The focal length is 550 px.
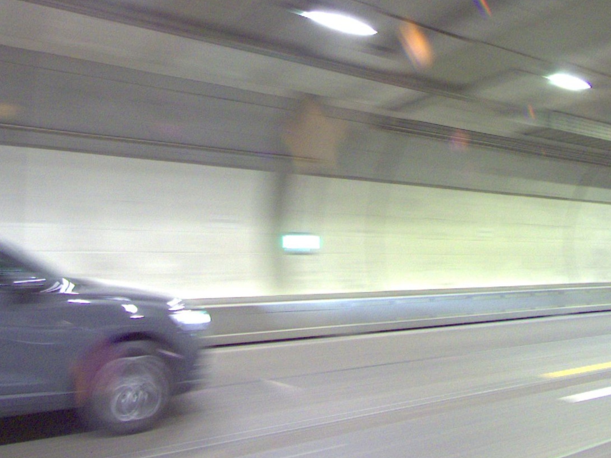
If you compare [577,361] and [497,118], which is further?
[497,118]

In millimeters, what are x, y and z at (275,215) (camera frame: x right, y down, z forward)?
(-787, -324, 13955)

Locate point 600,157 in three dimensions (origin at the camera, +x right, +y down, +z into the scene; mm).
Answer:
(10432, -2442, 21394)

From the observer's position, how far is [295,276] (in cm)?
1417

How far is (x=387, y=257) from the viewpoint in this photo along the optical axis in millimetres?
16389

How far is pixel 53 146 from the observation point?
1035cm

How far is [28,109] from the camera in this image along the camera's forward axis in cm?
984

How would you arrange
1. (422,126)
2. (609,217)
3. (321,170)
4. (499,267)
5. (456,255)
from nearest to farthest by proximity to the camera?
1. (321,170)
2. (422,126)
3. (456,255)
4. (499,267)
5. (609,217)

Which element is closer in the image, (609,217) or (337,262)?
(337,262)

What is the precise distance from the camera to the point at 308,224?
1465 centimetres

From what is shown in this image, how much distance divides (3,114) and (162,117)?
311 cm

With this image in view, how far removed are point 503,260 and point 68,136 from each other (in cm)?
1483

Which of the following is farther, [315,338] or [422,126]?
[422,126]

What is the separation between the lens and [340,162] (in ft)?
48.4

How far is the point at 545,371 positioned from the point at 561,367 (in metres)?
0.41

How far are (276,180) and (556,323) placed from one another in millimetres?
6722

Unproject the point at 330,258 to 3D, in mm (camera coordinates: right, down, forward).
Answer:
(630, 762, 15013)

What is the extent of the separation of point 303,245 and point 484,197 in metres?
7.32

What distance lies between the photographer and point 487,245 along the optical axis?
19.2 metres

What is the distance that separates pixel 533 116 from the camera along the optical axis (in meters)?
17.1

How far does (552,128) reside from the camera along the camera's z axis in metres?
17.7

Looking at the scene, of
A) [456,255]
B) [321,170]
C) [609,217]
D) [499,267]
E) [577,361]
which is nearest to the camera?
[577,361]

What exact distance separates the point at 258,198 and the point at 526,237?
11371mm
